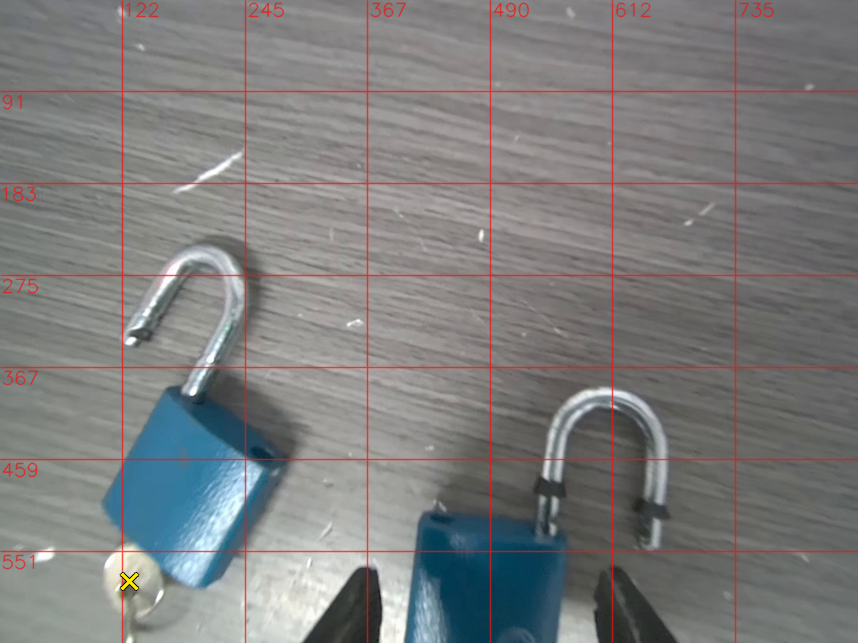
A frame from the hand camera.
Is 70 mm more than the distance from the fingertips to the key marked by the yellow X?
No
